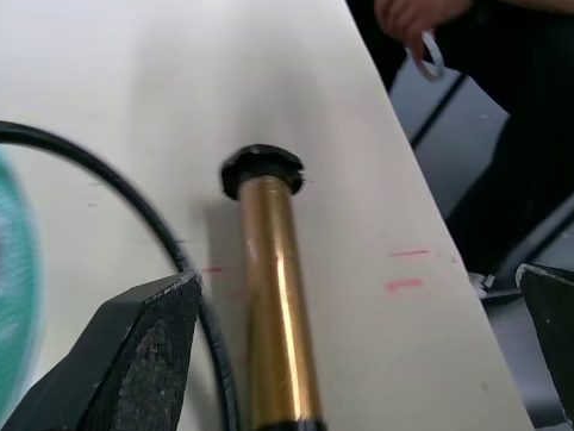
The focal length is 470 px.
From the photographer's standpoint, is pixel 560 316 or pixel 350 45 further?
pixel 350 45

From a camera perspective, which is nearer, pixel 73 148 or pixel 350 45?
pixel 73 148

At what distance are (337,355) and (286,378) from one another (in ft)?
0.133

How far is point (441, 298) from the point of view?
23.6cm

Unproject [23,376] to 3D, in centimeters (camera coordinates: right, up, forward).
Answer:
(-7.8, -4.8, 13.9)

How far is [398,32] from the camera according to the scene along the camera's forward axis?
646 millimetres

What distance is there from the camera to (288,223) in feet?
0.752

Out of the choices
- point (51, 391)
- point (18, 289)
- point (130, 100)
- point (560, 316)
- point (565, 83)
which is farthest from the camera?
point (565, 83)

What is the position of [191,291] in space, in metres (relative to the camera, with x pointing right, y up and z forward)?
(-0.020, -0.016, 0.096)

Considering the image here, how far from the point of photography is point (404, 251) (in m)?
0.256

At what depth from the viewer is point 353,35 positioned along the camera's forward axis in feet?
1.352

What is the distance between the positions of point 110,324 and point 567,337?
79 millimetres

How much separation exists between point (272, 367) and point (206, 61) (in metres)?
0.259

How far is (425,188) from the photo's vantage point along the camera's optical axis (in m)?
0.291

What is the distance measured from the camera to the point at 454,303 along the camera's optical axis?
23.4cm

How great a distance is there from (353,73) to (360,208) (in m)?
0.144

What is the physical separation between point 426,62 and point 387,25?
0.078 metres

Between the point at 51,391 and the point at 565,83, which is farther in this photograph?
the point at 565,83

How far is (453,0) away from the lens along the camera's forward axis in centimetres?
59.2

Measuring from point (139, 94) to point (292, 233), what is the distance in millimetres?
173

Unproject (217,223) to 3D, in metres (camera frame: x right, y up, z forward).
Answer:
(-0.038, -0.004, 0.259)

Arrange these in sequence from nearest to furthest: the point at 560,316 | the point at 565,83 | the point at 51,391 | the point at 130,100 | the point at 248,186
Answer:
1. the point at 51,391
2. the point at 560,316
3. the point at 248,186
4. the point at 130,100
5. the point at 565,83

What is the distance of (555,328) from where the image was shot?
0.282 feet
